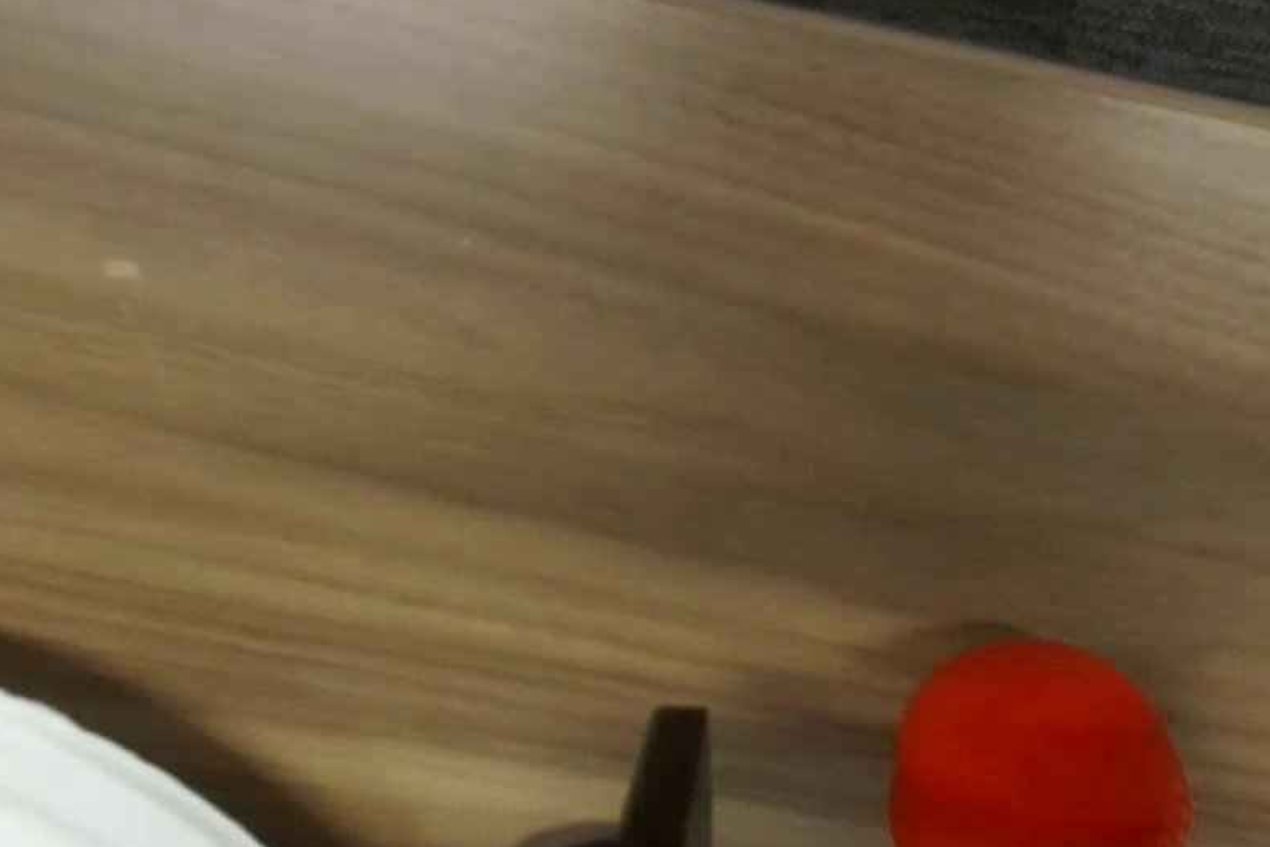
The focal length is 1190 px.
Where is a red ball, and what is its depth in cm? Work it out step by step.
Location: (1037, 794)
Edge pixels: (896, 774), (1191, 812)
Apparent span = √((1191 − 896)² + (812 − 774)²) = 297 px
True span ≈ 4.2 cm
Depth = focal length × true span / apparent span = 1190 × 4.2 / 297 = 16.8 cm
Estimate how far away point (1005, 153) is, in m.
0.170
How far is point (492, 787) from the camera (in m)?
0.200
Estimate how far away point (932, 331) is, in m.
0.178
